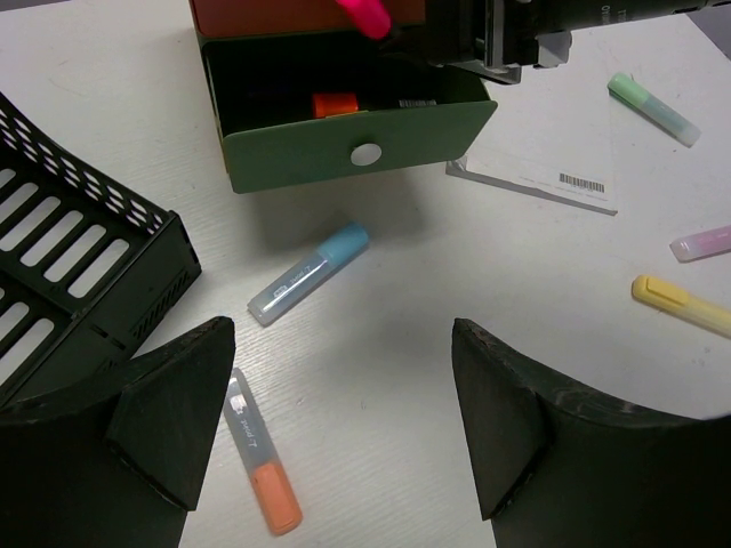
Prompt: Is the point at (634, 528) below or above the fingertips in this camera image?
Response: In the camera image, the point at (634, 528) is below the fingertips.

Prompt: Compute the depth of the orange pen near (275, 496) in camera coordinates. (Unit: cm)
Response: It's 30.4 cm away.

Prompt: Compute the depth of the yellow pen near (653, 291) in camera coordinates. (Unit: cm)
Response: It's 41.2 cm away.

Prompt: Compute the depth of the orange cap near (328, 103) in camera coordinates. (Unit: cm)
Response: It's 33.4 cm away.

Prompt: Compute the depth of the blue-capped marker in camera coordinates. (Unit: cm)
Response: It's 37.8 cm away.

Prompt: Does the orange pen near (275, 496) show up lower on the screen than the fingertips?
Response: Yep.

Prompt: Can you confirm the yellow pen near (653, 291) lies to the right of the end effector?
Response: Yep

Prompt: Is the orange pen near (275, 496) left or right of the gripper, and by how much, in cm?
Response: That's 5.0 cm to the left.

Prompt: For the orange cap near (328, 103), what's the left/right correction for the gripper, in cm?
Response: My estimate is 1.8 cm to the left.

